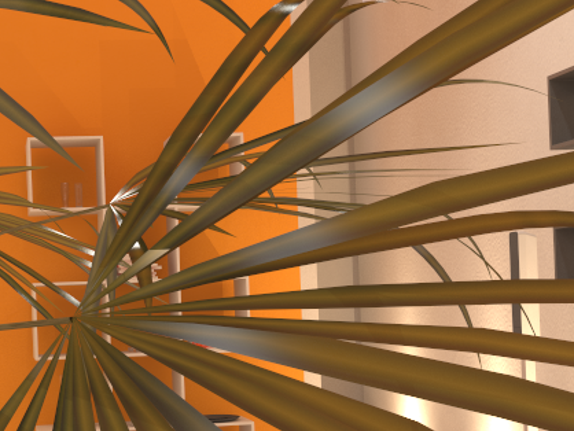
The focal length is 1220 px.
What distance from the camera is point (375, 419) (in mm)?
754

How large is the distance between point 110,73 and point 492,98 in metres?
2.38

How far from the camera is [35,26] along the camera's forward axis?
22.7ft

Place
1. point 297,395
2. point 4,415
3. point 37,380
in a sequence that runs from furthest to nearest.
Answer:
point 37,380 → point 4,415 → point 297,395

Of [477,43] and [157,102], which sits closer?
[477,43]

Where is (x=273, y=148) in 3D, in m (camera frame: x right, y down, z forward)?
(-0.01, -0.05, 0.93)

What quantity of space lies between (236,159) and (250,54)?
2.83 ft

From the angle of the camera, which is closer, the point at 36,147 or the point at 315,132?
the point at 315,132

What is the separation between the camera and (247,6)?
721 centimetres

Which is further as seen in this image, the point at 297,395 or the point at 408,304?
the point at 408,304

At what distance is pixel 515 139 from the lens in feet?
17.6

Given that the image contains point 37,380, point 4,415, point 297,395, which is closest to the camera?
point 297,395

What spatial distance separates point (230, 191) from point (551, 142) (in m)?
3.72

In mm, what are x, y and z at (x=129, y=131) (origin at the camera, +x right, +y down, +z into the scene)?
(-903, -487, 6991)

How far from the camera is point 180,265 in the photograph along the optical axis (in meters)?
7.01

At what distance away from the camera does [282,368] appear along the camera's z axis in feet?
23.3

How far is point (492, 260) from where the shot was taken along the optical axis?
18.4 ft

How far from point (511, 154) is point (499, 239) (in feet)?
1.28

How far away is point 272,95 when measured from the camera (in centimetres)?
721

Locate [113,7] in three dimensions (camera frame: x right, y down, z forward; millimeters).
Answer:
(-1000, -1197, 7020)

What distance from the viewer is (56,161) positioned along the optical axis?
22.6ft

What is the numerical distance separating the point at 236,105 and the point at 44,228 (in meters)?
1.77

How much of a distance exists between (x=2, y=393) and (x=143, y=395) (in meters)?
6.16
